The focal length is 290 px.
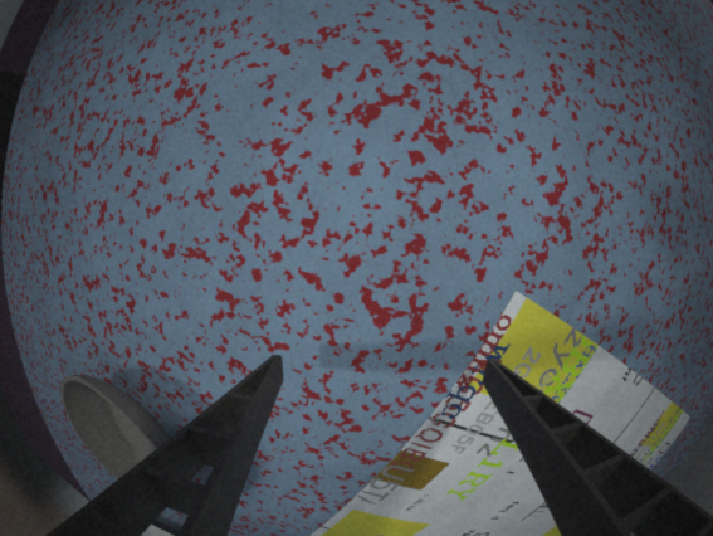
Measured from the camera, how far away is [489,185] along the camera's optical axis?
0.08m

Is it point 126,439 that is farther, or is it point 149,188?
point 126,439

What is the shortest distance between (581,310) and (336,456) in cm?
12.3

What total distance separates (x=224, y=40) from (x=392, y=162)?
81 mm

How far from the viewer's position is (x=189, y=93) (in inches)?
3.15

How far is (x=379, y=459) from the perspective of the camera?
0.357ft

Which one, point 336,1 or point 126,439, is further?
point 126,439

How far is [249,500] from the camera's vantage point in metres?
0.12

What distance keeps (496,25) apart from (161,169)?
13.6 centimetres

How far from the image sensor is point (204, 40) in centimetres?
7.5

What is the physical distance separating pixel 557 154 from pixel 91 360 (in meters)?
0.25

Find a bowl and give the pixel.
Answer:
(108, 423)

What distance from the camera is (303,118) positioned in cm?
8.2

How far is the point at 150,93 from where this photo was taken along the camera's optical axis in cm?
8.0

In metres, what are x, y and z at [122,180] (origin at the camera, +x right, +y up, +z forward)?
(-0.098, 0.037, 0.088)

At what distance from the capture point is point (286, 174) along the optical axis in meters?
0.09

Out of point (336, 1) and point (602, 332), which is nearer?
point (336, 1)

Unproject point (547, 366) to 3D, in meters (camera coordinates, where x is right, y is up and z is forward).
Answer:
(0.080, -0.040, 0.095)
